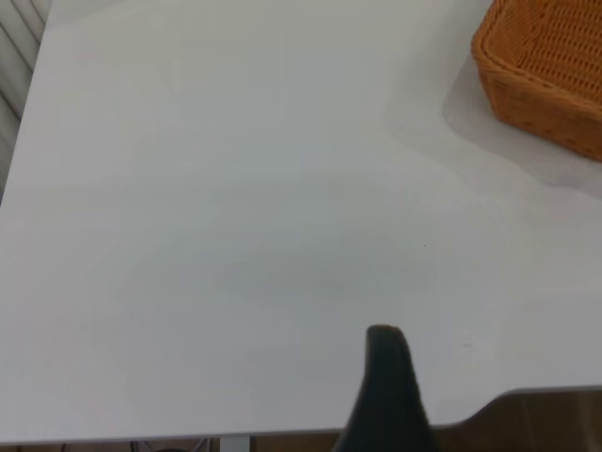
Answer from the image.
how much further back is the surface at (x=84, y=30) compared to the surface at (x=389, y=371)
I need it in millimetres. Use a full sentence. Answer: Subtracting the depth of the surface at (x=389, y=371) from that of the surface at (x=84, y=30) gives 541 mm.
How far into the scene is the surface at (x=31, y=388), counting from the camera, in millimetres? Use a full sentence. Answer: From the viewpoint of this photo, the surface at (x=31, y=388) is 468 mm away.
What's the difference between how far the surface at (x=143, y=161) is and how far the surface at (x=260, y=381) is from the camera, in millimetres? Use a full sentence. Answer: How much farther the surface at (x=143, y=161) is than the surface at (x=260, y=381) from the camera: 99 mm.
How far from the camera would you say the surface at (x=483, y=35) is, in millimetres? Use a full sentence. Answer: The estimated depth of the surface at (x=483, y=35) from the camera is 499 mm.
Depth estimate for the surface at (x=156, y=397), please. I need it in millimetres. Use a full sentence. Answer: In camera coordinates, the surface at (x=156, y=397) has a depth of 462 mm.
